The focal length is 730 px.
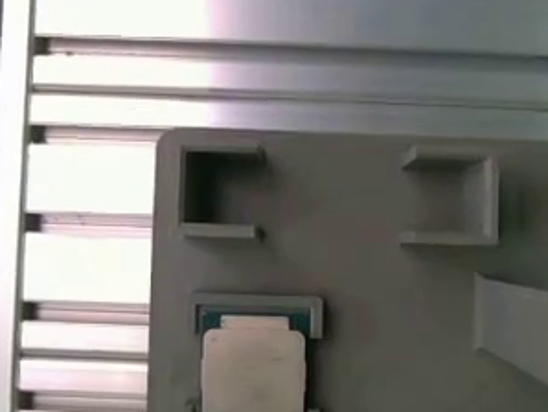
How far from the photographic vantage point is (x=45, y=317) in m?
0.332

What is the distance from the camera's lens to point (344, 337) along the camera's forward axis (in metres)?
0.318

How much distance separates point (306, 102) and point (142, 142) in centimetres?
7.6

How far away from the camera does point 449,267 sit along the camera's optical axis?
1.043 feet

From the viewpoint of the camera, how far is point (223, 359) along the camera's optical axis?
304 millimetres

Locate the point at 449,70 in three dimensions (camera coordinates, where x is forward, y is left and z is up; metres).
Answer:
(0.329, -0.079, 0.061)

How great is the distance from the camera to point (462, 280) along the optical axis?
1.041 feet

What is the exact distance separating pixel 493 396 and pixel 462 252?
6.4 cm

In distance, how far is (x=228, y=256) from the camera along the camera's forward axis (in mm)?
321

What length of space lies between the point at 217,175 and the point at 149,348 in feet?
0.267

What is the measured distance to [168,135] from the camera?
32.8 centimetres

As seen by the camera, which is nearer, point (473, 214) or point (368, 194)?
point (473, 214)

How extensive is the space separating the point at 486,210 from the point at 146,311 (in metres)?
0.154

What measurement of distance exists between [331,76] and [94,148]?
112 mm

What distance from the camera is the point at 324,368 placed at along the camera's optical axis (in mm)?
318

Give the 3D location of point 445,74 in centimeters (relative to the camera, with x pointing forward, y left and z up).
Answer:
(32.9, -7.8, 5.9)

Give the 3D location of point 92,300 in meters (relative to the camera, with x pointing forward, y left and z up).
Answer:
(0.330, 0.081, -0.043)

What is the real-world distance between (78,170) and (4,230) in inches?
1.69

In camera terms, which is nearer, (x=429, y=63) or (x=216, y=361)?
(x=216, y=361)

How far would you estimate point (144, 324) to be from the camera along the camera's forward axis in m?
0.328
